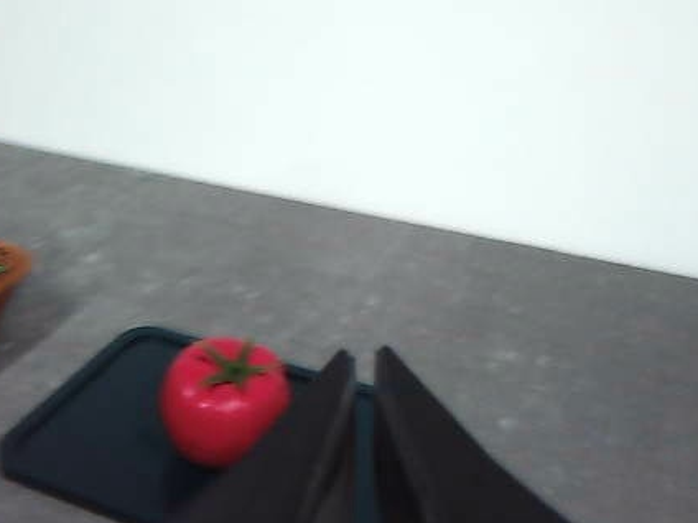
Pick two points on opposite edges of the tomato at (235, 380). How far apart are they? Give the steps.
Physical size ~ 7.9 cm
Edge pixels: (175, 441), (268, 348)
Size in the image = sqrt((268 - 175)**2 + (441 - 348)**2) = 132 px
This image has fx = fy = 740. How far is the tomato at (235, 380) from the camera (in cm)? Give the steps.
Depth = focal length * physical size / size in the image = 740 * 7.9 / 132 = 44.3 cm
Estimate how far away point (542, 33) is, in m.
0.69
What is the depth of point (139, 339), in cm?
58.6
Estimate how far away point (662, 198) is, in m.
0.72
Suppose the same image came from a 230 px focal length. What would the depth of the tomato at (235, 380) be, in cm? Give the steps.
Depth = focal length * physical size / size in the image = 230 * 7.9 / 132 = 13.8 cm
